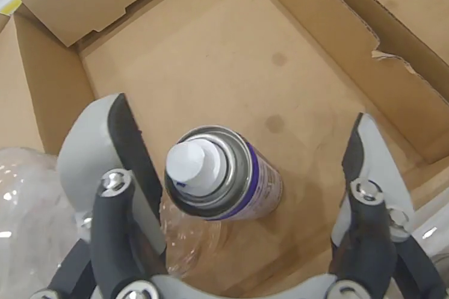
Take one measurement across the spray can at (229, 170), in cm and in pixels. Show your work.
Actual size ≈ 4.1 cm
Opposite edges: (187, 213), (253, 147)
Size in the image = sqrt((253 - 187)^2 + (213 - 147)^2) = 93 px
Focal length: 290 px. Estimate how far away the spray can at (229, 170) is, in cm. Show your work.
Depth = focal length * actual size / size in the image = 290 * 4.1 / 93 = 12.8 cm
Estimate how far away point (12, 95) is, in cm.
23.5
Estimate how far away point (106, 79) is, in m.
0.290
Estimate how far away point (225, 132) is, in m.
0.131
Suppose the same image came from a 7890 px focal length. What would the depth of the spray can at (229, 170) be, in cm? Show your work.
Depth = focal length * actual size / size in the image = 7890 * 4.1 / 93 = 347.8 cm
